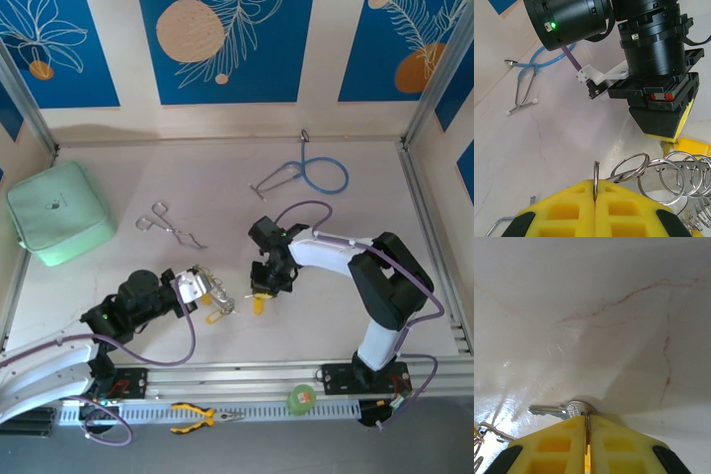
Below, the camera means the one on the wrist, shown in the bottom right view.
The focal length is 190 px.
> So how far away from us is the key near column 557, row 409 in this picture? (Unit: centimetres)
10.1 cm.
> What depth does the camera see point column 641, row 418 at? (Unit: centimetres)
8.7 cm.
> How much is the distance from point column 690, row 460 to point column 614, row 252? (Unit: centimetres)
9.8 cm.
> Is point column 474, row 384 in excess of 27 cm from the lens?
No.
